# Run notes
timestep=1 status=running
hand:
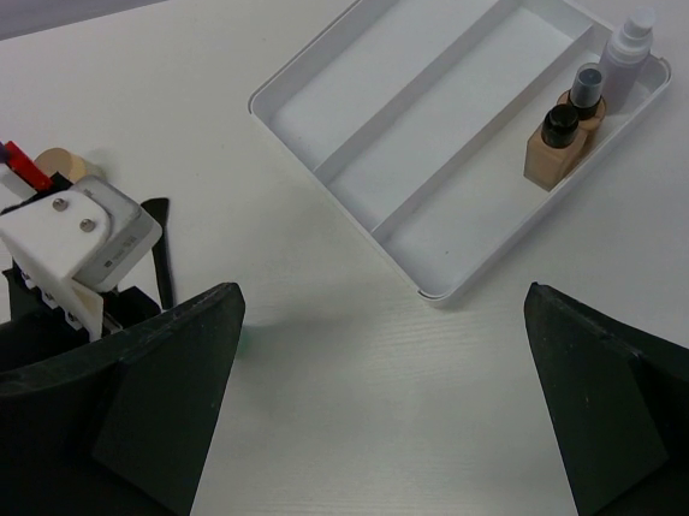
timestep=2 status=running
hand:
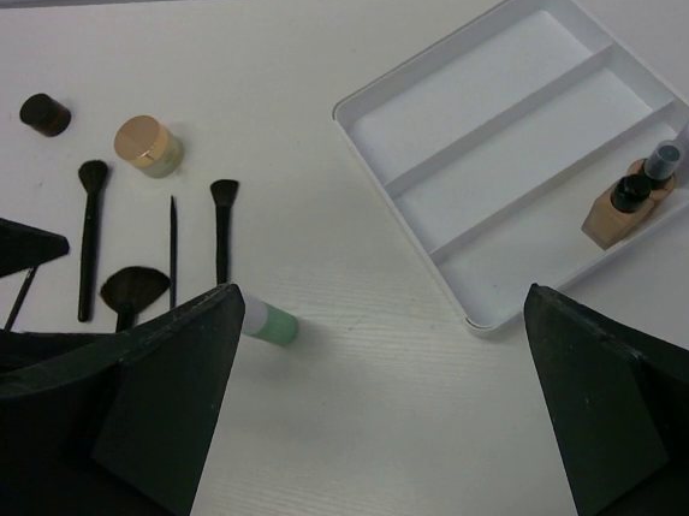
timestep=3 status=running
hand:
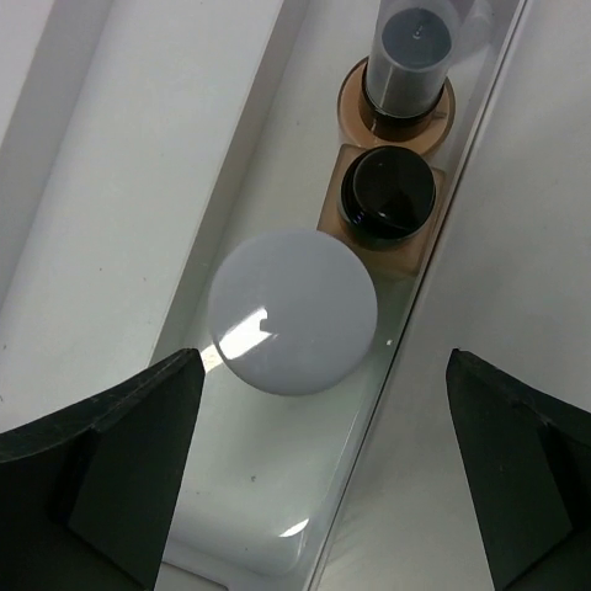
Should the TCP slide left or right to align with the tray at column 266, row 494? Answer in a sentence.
To grasp the tray at column 266, row 494, the jaws have to slide left.
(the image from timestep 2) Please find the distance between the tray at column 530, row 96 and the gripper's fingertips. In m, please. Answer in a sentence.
The tray at column 530, row 96 lies roughly 0.370 metres from the fingertips.
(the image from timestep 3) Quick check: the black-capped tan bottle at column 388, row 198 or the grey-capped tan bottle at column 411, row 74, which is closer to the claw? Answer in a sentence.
Of the black-capped tan bottle at column 388, row 198 and the grey-capped tan bottle at column 411, row 74, the one with less distance to the fingertips is the black-capped tan bottle.
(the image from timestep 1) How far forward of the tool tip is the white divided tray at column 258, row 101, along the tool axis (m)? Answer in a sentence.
Counting only the direction the gripper points, the white divided tray at column 258, row 101 is ahead of the jaw tips by 0.305 metres.
